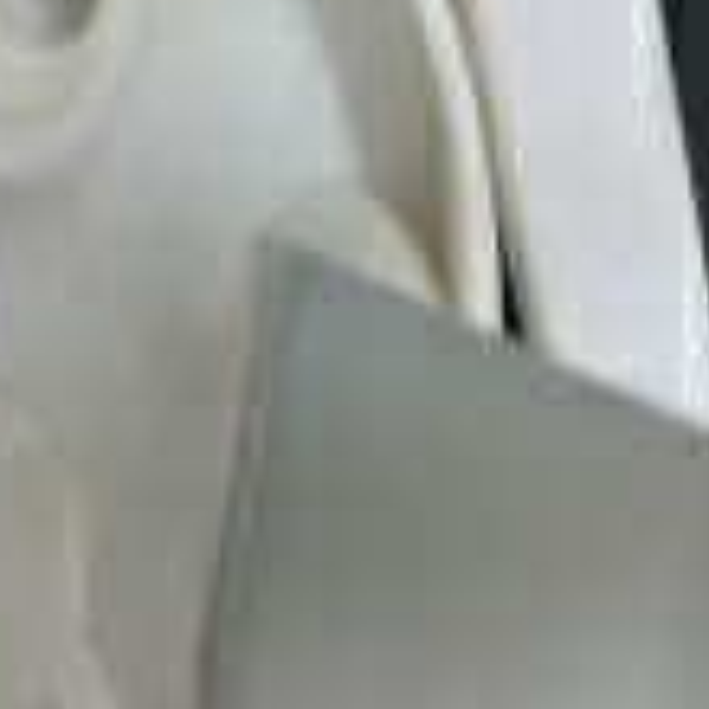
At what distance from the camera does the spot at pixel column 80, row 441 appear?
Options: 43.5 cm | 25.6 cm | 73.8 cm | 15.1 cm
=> 15.1 cm
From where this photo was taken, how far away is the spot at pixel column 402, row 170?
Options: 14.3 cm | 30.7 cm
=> 14.3 cm
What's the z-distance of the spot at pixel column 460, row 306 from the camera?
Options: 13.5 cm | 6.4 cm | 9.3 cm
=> 13.5 cm
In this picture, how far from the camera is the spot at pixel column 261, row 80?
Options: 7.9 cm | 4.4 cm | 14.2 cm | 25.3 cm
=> 14.2 cm
